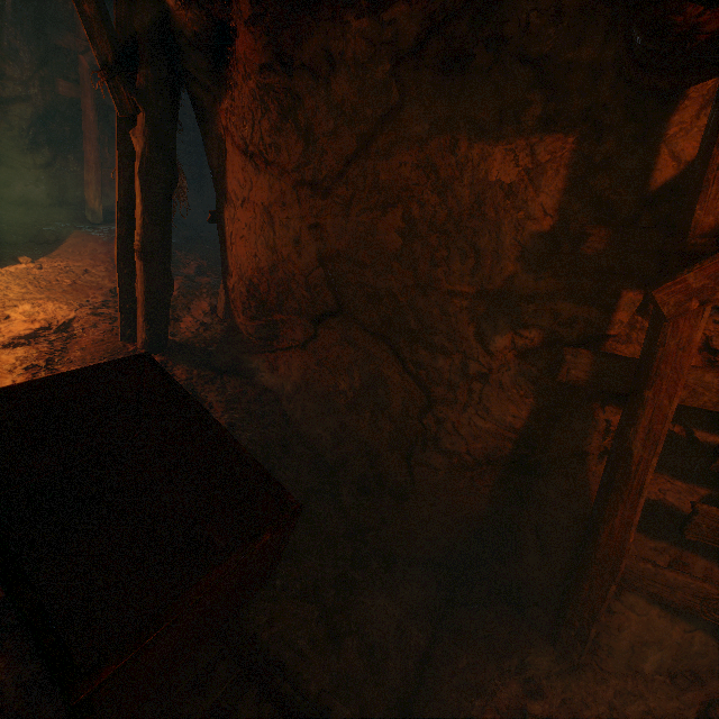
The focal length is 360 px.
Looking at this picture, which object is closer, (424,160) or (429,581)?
(424,160)

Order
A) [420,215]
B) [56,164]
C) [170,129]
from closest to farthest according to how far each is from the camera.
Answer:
1. [420,215]
2. [170,129]
3. [56,164]

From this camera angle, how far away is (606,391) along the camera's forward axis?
2.16m

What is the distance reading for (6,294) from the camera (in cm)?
470

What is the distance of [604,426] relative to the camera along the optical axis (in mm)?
2434

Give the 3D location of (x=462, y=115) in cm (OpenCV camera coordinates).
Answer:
(64, -153, 224)

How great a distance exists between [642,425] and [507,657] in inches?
78.1

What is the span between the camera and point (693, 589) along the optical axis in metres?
2.21

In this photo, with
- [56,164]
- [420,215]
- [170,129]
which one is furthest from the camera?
[56,164]

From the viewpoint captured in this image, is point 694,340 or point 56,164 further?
point 56,164

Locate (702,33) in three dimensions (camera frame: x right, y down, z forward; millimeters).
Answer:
(1062, -1010, 1112)

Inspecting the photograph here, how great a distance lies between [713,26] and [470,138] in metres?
1.29

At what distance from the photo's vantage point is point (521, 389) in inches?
102

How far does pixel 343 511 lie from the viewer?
11.4 ft

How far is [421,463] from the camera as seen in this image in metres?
3.10

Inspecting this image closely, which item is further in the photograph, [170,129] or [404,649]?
[170,129]

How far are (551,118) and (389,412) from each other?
2.42m

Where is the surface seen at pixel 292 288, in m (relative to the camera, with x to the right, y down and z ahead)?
(-0.68, -0.73, 3.66)

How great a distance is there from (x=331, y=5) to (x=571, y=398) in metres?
3.18

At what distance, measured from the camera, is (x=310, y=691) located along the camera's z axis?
2379mm

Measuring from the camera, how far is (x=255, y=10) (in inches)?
98.6

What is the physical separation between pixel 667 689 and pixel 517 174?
3564 millimetres

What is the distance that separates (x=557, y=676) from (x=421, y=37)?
14.4 ft
